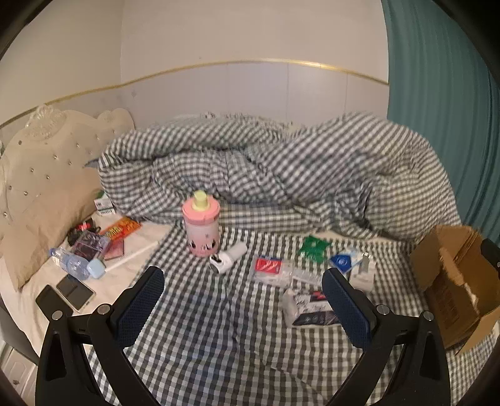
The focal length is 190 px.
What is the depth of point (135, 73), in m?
1.066
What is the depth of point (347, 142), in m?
0.379
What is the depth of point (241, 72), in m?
1.006
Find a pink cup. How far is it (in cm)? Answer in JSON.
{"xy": [200, 210], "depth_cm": 40.3}
